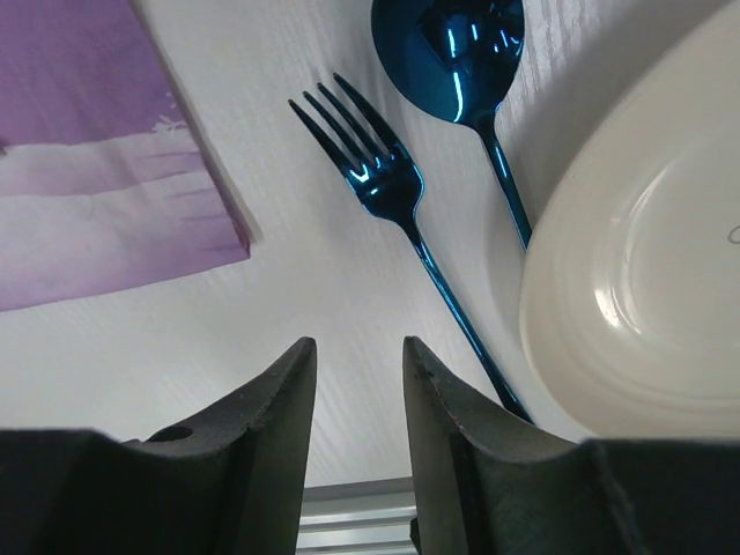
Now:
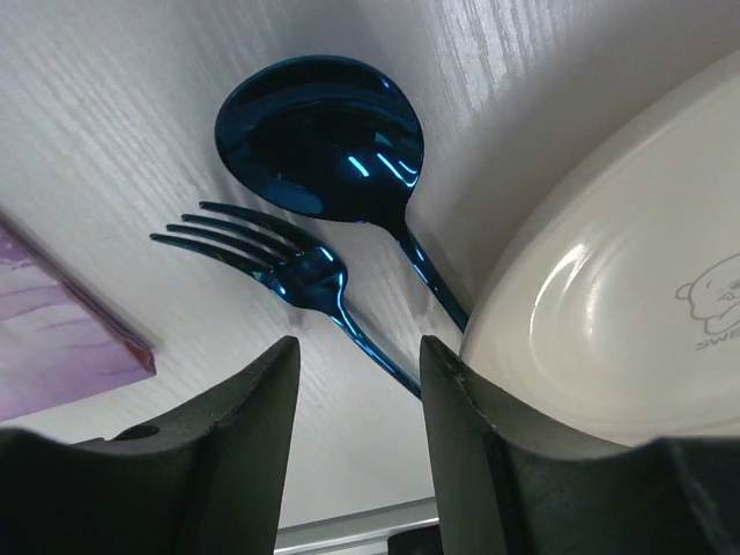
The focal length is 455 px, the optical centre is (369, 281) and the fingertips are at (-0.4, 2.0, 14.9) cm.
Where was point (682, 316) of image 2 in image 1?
[733, 263]
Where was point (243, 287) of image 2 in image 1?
[333, 181]
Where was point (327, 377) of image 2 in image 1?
[391, 295]
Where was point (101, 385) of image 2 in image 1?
[200, 263]
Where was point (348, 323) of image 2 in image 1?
[418, 238]
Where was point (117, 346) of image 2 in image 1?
[227, 219]
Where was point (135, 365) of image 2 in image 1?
[237, 243]
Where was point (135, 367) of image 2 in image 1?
[236, 245]
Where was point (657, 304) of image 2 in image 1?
[708, 247]
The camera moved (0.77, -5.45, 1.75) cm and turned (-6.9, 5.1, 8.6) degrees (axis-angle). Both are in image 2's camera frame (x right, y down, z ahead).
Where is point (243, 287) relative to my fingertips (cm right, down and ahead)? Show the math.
Match in image 1: (333, 181)
Lens distortion: small
Corrected for the turn = (333, 181) rotated by (6.9, -5.1, -8.6) degrees = (270, 130)
Shift in y = 130 - 287 = -157 px
Pixels from centre = 130 - 281 = -151 px
Depth = (focal length * move down - pixels from centre * move ahead) / shift = (455 * (-5.45) - (-151) * 1.75) / (-157) = (-2479.75 - (-264.25)) / (-157) = -2215.5 / (-157) = 14.1 cm
Right of the camera = (x - centre x) * depth / focal length = (243 - 369) * 14.1 / 455 = -3.9 cm
Down from the camera = (y - centre y) * depth / focal length = (287 - 281) * 14.1 / 455 = 0.2 cm
Offset = (right, down, depth) - fingertips = (-3.9, 0.2, 14.1) - (-0.4, 2.0, 14.9) = (-3.5, -1.8, -0.8) cm
Would closing now pinch that exact spot? maybe
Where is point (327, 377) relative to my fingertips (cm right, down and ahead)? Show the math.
Match in image 1: (391, 295)
Lens distortion: small
Corrected for the turn = (391, 295) rotated by (6.9, -5.1, -8.6) degrees = (348, 240)
Shift in y = 240 - 377 = -137 px
Pixels from centre = 240 - 281 = -41 px
Depth = (focal length * move down - pixels from centre * move ahead) / shift = (455 * (-5.45) - (-41) * 1.75) / (-137) = (-2479.75 - (-71.75)) / (-137) = -2408 / (-137) = 17.6 cm
Right of the camera = (x - centre x) * depth / focal length = (327 - 369) * 17.6 / 455 = -1.6 cm
Down from the camera = (y - centre y) * depth / focal length = (377 - 281) * 17.6 / 455 = 3.7 cm
Offset = (right, down, depth) - fingertips = (-1.6, 3.7, 17.6) - (-0.4, 2.0, 14.9) = (-1.2, 1.7, 2.7) cm
Would closing now pinch that exact spot? no
